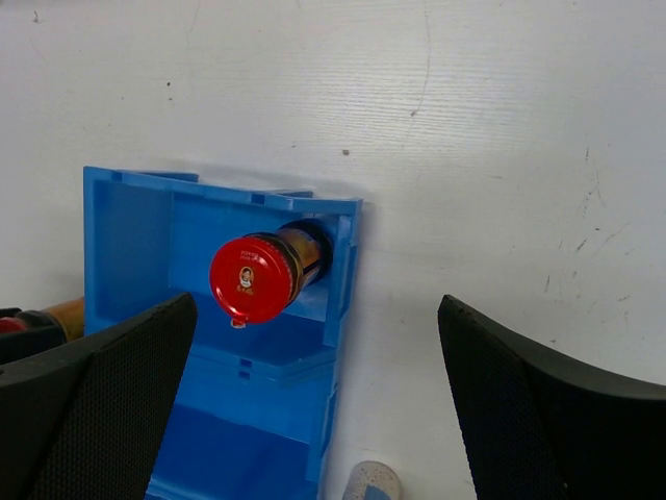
depth at pixel (249,144) (centimeters) = 42.9
depth at pixel (247,344) (centimeters) = 37.4
depth at pixel (202,286) (centimeters) = 47.5
depth at pixel (247,166) (centimeters) = 43.5
